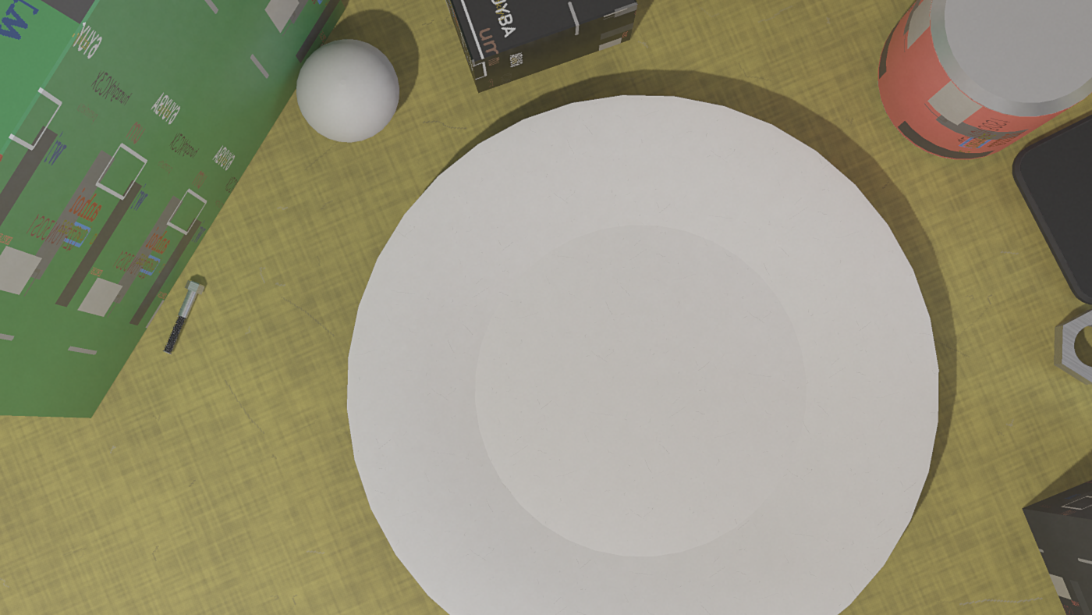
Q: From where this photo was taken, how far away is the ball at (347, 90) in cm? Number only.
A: 79.1
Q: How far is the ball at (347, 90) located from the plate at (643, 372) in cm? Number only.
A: 15.9
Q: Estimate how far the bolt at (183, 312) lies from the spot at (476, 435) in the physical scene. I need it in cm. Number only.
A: 12.5
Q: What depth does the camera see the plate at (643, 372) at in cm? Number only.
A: 82.1
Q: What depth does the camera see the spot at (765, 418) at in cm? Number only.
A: 82.0
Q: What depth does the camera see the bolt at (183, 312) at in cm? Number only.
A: 82.1
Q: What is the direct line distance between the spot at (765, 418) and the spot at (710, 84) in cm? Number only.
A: 13.4
